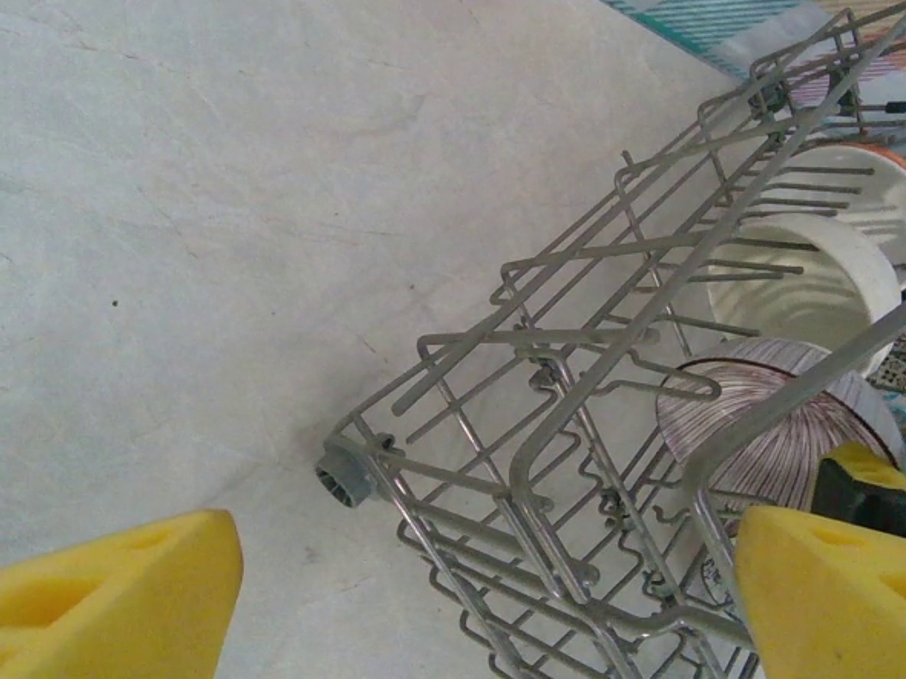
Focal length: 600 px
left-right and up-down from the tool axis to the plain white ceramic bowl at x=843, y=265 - 19 cm right, 4 cm down
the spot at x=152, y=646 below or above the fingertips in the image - below
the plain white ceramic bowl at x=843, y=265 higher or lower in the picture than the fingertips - higher
